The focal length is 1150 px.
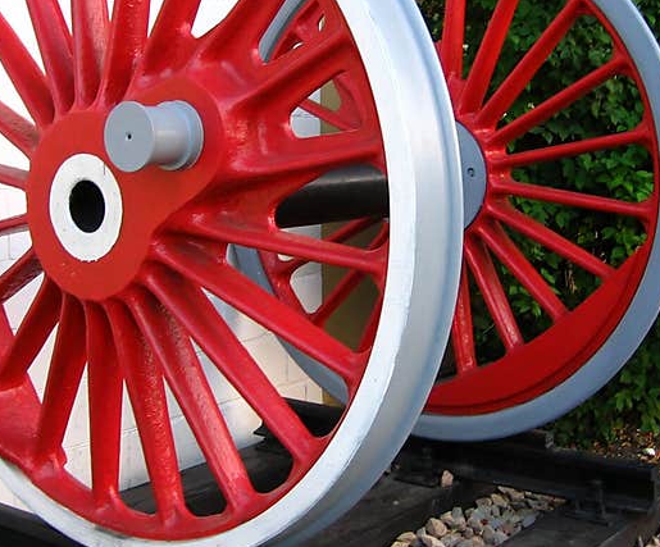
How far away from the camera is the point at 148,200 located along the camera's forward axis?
255cm

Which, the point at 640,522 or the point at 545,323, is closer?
the point at 640,522

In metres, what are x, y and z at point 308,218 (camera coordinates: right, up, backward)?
(-0.06, 0.15, -3.16)

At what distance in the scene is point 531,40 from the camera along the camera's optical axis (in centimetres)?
439

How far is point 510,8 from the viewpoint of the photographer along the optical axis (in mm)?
3742

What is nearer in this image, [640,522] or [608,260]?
[640,522]

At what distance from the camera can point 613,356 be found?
356 cm

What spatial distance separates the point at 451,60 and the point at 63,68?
1.57 meters

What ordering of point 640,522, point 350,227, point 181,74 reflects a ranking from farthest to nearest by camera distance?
1. point 350,227
2. point 640,522
3. point 181,74

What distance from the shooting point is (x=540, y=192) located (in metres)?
3.84

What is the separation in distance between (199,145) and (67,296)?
57 cm

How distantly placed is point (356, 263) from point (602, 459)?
1677 mm

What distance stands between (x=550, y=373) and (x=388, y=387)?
161 cm

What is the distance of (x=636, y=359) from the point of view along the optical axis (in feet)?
16.0

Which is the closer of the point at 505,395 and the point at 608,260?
the point at 505,395

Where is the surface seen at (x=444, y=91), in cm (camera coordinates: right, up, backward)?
(22, 35, -225)

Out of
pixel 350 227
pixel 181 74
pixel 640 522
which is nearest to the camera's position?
pixel 181 74

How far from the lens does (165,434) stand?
271 centimetres

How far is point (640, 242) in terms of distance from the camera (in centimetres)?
453

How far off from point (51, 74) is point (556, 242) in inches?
70.7

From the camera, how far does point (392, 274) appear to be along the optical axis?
2225 millimetres

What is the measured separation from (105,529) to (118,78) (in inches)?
41.5

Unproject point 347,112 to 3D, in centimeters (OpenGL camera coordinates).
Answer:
(7, 59, -422)
